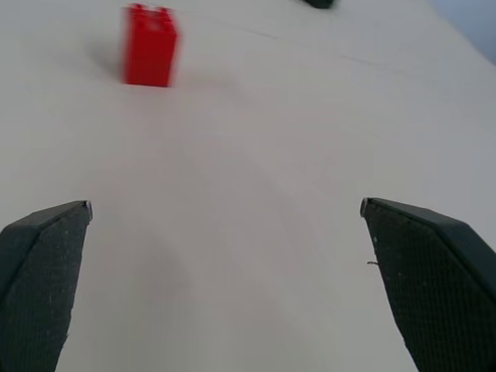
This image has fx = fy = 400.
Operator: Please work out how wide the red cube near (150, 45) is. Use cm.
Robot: Around 3.1 cm across.
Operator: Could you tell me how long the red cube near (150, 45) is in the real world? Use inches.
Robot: Roughly 1.8 in at its longest.
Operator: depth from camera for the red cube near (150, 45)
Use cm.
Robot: Maybe 23.5 cm.
